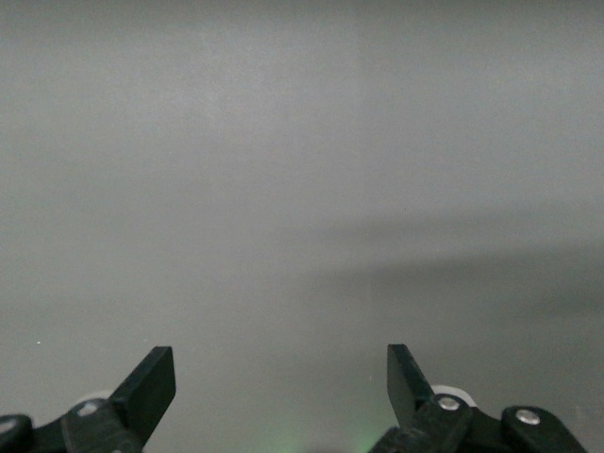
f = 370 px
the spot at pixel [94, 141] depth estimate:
54 centimeters
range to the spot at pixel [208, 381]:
63 centimeters
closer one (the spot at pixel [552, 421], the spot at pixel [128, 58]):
the spot at pixel [552, 421]
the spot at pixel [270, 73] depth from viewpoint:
51 centimeters
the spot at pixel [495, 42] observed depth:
49 centimeters
